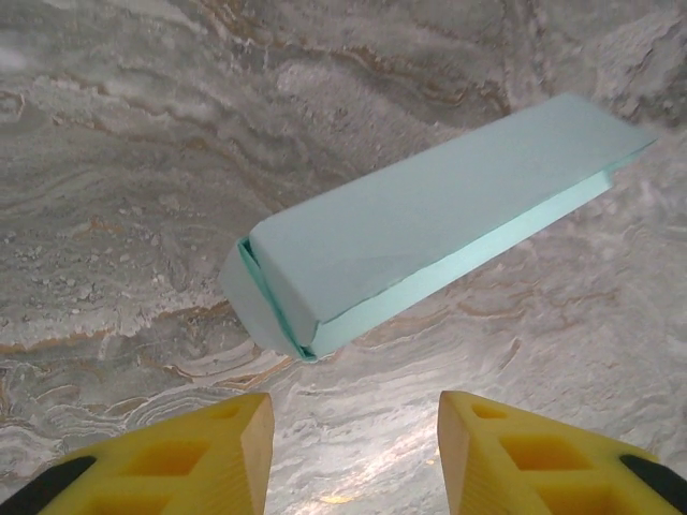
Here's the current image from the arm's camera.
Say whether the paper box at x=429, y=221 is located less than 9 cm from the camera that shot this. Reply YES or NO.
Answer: NO
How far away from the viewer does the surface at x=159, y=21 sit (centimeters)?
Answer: 22 cm
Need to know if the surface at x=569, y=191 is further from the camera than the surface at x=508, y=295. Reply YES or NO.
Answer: NO
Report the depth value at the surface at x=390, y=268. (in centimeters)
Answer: 11 cm
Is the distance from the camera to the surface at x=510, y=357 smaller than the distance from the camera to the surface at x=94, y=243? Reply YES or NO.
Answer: NO
